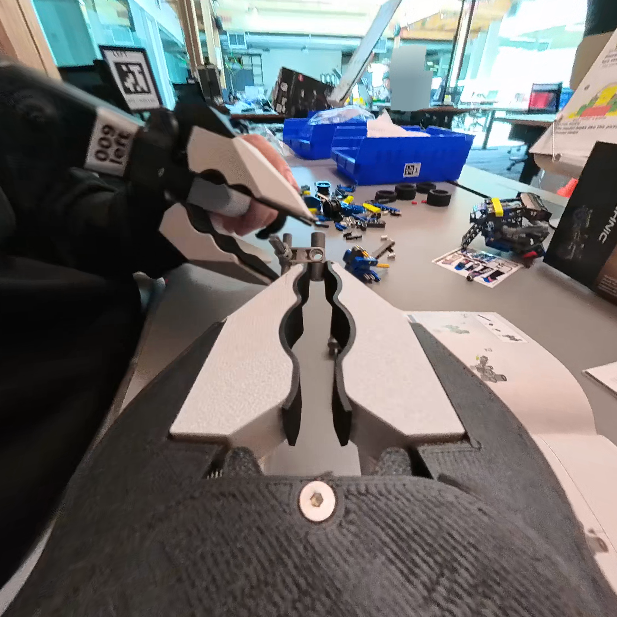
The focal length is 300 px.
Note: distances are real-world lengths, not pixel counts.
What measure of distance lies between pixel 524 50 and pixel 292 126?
6005 mm

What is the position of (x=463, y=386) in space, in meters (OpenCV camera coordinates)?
(0.038, 0.019, 0.074)

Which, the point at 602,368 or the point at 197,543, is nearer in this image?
the point at 197,543

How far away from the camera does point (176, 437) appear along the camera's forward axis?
2.59 inches

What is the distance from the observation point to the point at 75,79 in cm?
103.5

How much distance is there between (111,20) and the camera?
4280mm

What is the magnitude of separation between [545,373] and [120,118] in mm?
335

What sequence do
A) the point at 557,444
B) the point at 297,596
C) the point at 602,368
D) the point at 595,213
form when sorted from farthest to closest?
the point at 595,213, the point at 602,368, the point at 557,444, the point at 297,596

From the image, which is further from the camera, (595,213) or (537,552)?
(595,213)

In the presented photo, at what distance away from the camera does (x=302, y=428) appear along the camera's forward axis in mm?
197

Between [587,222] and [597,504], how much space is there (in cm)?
29.1

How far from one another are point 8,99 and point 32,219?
0.632ft

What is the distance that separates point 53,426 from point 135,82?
6.970 feet

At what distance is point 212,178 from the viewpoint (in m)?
0.18

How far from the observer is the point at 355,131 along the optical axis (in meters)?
0.79

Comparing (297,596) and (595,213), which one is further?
(595,213)

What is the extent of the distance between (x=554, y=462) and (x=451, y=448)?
166 mm

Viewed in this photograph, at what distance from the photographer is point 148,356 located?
25.0 centimetres

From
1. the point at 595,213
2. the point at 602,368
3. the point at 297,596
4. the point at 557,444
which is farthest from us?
the point at 595,213

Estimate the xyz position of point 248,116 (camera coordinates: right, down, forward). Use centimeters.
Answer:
(-55.2, -178.4, 268.1)

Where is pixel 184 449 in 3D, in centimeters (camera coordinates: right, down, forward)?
(-2.5, 2.8, 6.3)

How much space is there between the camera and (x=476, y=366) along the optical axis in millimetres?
215

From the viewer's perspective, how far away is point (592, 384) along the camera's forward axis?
22.1 centimetres
